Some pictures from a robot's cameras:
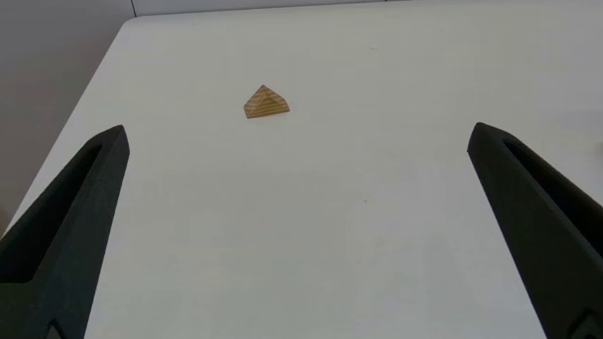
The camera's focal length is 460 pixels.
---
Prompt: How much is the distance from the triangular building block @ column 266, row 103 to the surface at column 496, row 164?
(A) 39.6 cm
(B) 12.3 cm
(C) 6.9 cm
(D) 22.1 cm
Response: A

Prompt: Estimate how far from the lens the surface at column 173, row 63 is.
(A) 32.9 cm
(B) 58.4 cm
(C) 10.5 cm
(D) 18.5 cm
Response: B

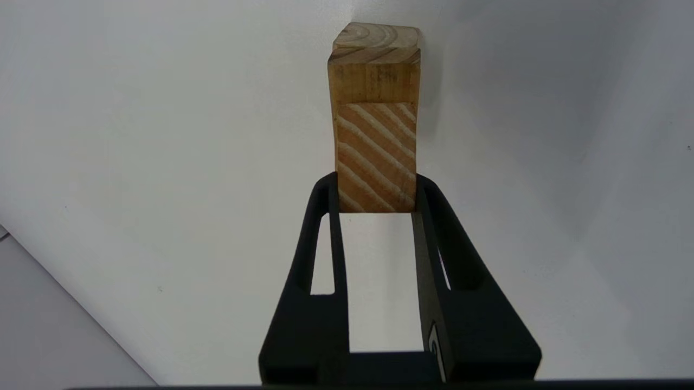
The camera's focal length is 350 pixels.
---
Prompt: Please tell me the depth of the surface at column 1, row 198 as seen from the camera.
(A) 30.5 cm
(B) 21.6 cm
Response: A

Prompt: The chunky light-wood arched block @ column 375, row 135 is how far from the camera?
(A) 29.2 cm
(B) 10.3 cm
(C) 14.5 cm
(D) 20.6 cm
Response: B

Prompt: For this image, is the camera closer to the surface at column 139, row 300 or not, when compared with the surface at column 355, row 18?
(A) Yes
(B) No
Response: B

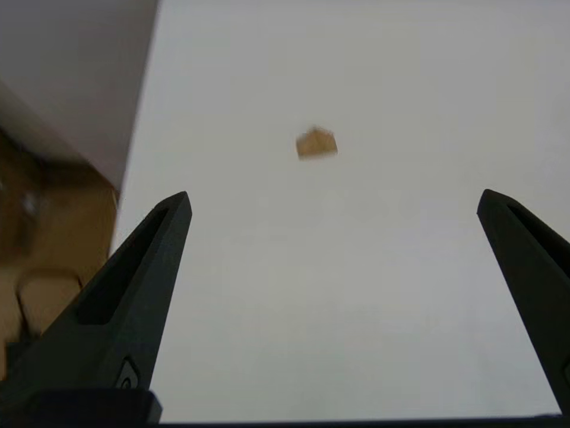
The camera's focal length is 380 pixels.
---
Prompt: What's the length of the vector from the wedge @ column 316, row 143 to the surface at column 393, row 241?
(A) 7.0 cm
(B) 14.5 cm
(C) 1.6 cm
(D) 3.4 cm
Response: B

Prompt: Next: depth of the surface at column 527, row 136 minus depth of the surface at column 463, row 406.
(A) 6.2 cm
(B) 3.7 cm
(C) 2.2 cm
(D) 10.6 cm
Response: D

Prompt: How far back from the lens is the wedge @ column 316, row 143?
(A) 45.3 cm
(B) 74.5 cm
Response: A

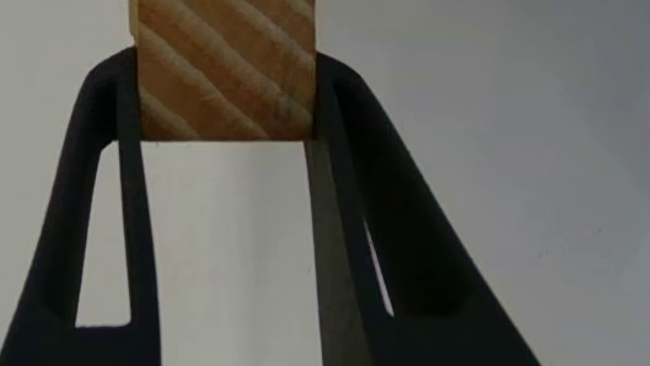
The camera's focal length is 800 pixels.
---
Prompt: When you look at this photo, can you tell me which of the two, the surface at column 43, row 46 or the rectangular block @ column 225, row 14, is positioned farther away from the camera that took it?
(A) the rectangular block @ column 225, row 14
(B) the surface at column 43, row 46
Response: B

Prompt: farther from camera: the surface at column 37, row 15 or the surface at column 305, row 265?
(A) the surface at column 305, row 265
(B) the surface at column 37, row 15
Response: A

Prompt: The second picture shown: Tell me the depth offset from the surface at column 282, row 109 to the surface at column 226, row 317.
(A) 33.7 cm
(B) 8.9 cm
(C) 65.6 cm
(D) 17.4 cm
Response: D

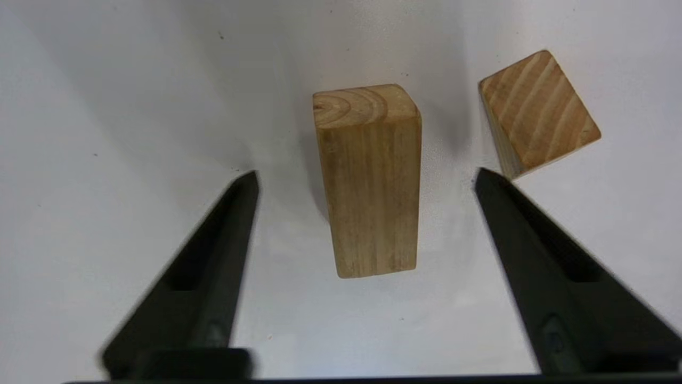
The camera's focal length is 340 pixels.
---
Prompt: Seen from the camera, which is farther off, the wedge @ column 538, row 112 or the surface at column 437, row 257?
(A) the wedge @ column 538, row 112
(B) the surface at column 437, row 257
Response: B

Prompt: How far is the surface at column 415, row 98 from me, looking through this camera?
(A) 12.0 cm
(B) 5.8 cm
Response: A

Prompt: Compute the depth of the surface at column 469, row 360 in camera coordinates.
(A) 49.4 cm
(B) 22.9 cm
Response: B

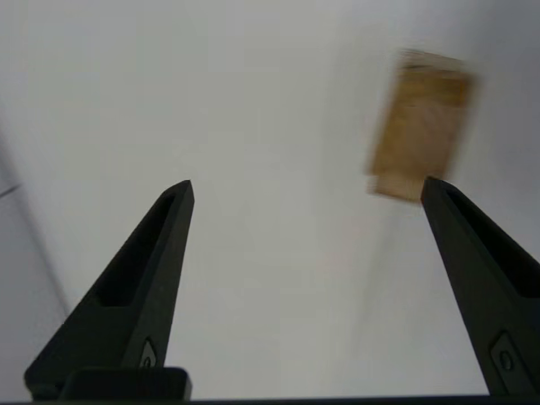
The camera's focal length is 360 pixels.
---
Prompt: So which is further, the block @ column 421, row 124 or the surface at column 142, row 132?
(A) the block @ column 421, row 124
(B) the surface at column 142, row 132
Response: B

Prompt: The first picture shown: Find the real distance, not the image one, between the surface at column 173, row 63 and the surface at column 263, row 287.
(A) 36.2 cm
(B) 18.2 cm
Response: A

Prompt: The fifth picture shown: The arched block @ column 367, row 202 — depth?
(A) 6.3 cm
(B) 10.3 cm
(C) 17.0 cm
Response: B

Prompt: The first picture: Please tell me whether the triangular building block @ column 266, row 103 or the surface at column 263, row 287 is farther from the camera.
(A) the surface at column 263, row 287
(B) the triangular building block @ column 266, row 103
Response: B

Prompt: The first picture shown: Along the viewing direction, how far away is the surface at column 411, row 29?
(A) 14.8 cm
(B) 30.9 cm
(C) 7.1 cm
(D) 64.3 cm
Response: D

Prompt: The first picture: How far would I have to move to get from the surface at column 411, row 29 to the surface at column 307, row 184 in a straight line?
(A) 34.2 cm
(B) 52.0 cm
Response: A

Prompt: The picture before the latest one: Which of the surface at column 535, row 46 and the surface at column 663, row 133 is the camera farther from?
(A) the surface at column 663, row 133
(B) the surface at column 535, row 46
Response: A

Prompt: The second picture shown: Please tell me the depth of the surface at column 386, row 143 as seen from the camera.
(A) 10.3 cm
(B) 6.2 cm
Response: A

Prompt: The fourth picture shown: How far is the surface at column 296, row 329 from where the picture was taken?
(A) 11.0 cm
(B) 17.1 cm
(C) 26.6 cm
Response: C

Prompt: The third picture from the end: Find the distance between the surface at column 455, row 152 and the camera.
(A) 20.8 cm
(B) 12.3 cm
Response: A

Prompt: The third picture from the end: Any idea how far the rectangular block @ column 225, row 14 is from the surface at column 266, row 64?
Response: 0.9 cm

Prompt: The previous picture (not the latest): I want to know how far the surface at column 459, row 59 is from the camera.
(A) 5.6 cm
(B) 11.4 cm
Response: B

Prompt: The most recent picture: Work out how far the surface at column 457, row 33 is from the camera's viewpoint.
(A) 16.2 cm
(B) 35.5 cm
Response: A

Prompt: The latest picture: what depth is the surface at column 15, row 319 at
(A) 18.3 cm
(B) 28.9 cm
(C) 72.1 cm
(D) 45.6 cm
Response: D

